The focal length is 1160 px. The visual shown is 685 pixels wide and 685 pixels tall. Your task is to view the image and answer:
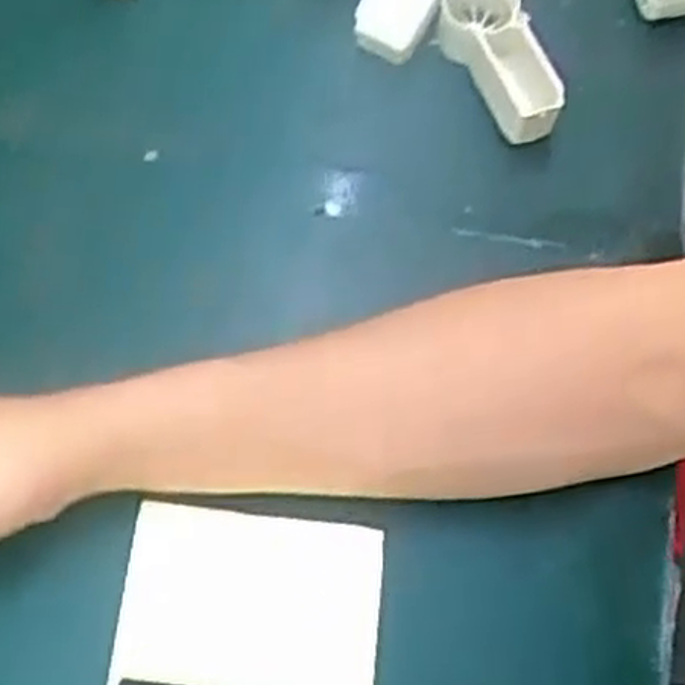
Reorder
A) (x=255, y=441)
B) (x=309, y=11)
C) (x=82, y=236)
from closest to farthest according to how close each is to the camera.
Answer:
(x=255, y=441)
(x=82, y=236)
(x=309, y=11)

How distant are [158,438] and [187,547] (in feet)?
0.22

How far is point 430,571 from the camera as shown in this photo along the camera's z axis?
1.645 ft

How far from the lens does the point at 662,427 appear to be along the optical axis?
1.543 feet

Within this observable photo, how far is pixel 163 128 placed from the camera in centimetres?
59.6

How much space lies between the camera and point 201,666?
0.50m

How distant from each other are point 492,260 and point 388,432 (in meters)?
0.14

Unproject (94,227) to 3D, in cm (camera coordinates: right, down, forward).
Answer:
(-12.2, -5.7, 56.6)

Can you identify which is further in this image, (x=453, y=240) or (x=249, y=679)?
(x=453, y=240)

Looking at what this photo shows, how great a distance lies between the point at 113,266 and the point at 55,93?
0.11 m

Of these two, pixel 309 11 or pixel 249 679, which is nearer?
pixel 249 679

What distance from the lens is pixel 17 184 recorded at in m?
0.57

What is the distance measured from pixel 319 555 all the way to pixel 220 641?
0.185 feet

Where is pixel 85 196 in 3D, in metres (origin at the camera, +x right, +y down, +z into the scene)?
(-0.128, -0.073, 0.573)

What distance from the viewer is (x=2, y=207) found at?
561 millimetres

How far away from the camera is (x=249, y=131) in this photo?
60.5 centimetres

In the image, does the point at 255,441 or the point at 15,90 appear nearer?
the point at 255,441

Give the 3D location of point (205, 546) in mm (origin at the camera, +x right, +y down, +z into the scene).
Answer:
(-60, 89, 510)

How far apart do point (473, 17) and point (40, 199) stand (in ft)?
0.81

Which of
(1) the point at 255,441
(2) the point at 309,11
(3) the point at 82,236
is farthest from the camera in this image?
(2) the point at 309,11

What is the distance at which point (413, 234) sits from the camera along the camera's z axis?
57.6 cm

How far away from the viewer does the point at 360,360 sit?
0.48 m

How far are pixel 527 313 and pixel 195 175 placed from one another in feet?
0.64
